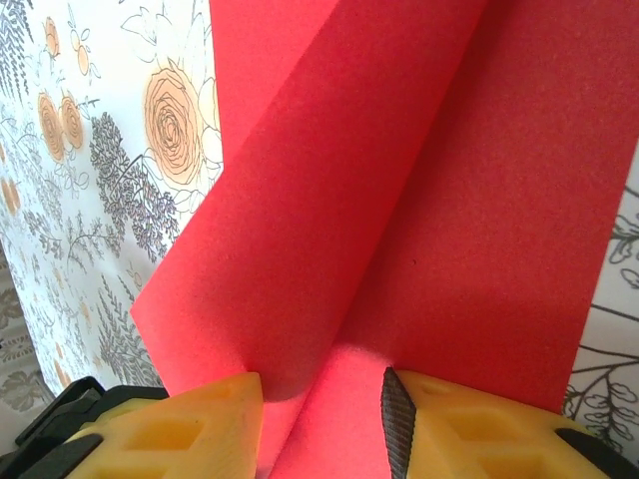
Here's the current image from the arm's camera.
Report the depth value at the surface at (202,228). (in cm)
7.8

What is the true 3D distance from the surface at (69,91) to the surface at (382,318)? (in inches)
7.8

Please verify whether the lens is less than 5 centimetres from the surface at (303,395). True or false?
false

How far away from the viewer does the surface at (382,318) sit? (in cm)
8.5

